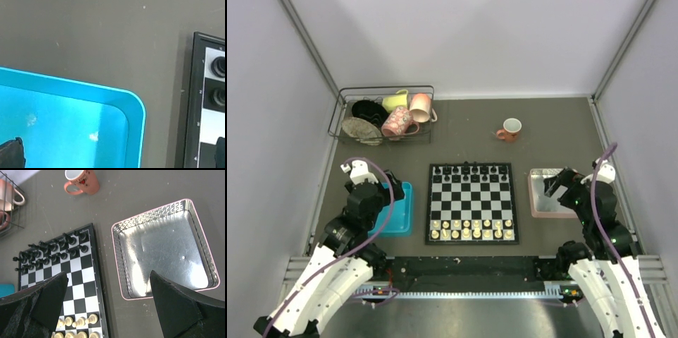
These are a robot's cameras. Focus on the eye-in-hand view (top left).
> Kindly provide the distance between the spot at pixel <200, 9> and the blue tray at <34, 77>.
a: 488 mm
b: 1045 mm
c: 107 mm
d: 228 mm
d
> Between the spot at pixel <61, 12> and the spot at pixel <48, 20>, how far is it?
17 mm
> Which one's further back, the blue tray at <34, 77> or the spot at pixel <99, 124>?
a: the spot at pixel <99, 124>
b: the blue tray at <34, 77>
a
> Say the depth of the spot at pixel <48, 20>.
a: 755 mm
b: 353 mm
b
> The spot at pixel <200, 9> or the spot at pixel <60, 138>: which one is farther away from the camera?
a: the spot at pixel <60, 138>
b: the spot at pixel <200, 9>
b
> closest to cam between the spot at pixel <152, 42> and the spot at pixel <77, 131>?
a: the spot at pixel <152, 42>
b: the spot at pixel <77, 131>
b
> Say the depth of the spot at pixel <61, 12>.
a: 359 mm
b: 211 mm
a
